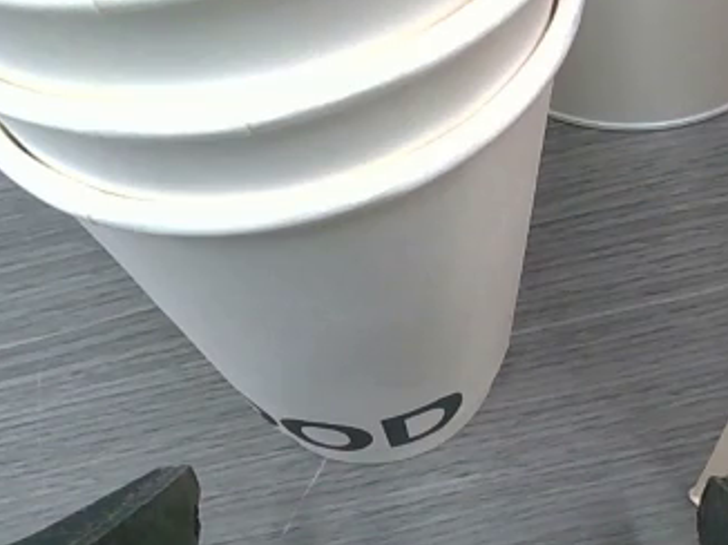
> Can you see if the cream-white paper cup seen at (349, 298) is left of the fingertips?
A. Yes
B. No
A
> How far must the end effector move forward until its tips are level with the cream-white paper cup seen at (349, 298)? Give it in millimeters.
14 mm
